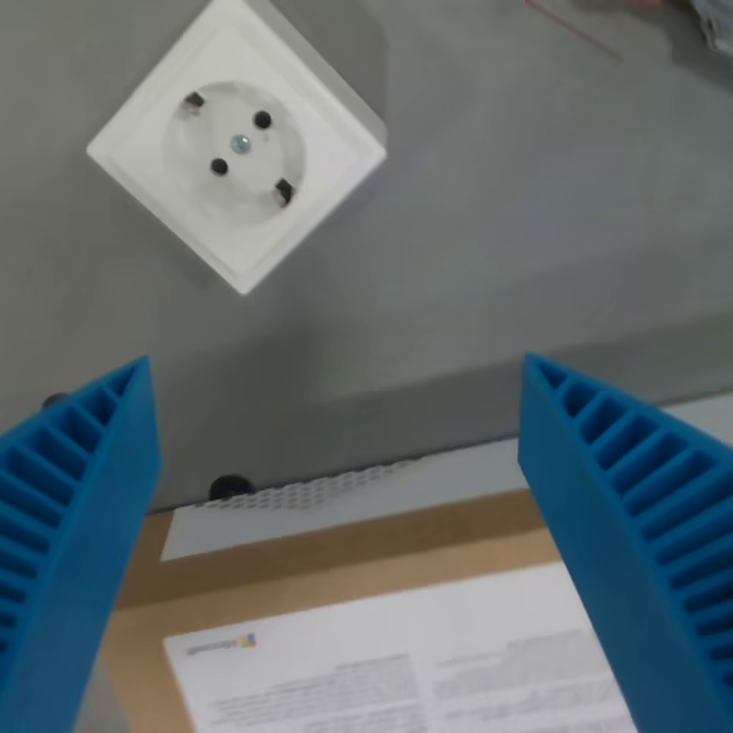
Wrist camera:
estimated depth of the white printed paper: 316 mm
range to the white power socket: 274 mm
